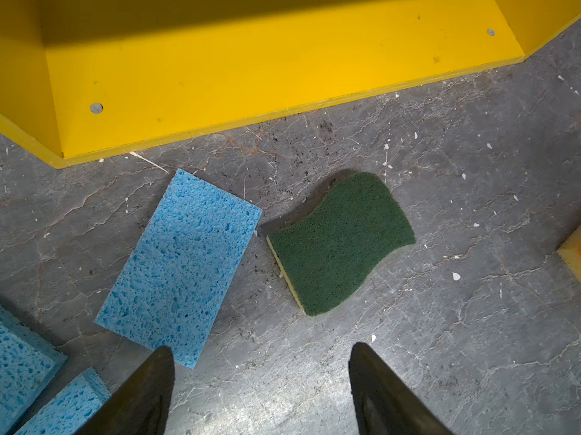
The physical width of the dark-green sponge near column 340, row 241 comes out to 8 cm.
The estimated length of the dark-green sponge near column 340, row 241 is 11 cm.
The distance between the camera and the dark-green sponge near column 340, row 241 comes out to 20 cm.
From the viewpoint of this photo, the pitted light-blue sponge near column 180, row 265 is 19 cm away.
